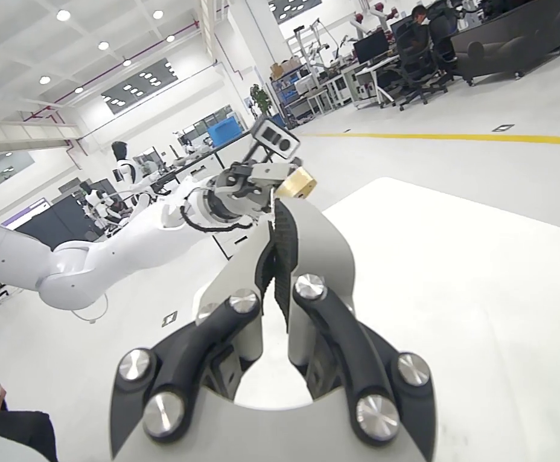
more remote of pixel [50, 238] and pixel [559, 144]:
pixel [50, 238]
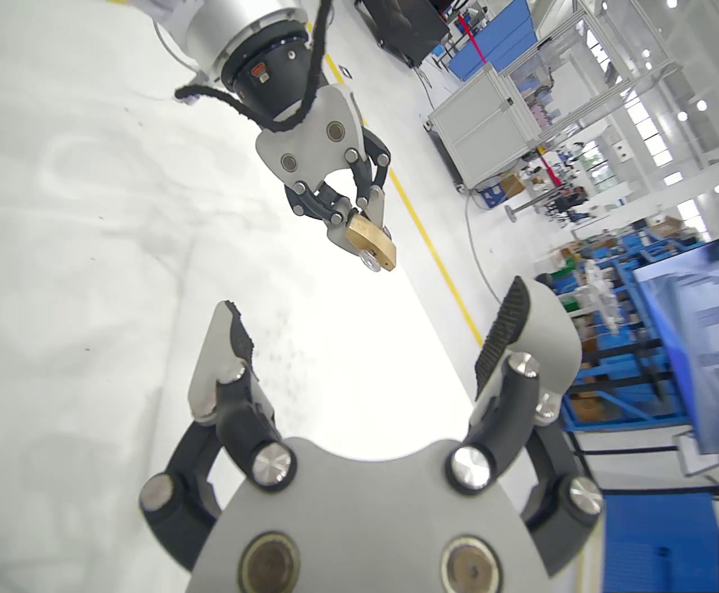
more remote of pixel [134, 217] and the lock located at [372, 241]:
pixel [134, 217]
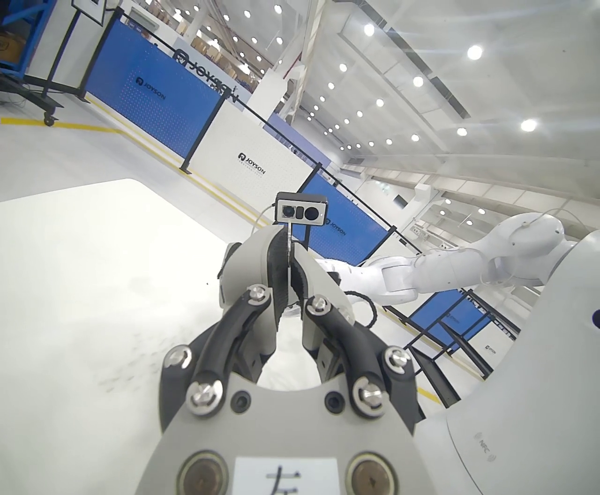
more remote of pixel [109, 355] and pixel [190, 172]:
pixel [190, 172]
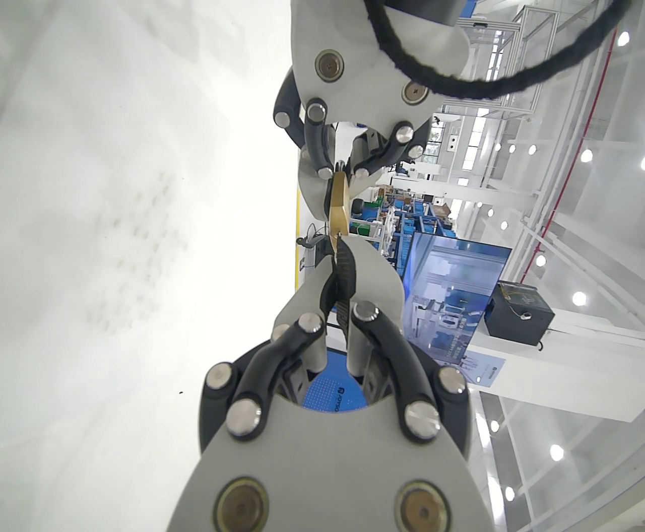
more remote of pixel [530, 171] and pixel [495, 238]:
pixel [495, 238]
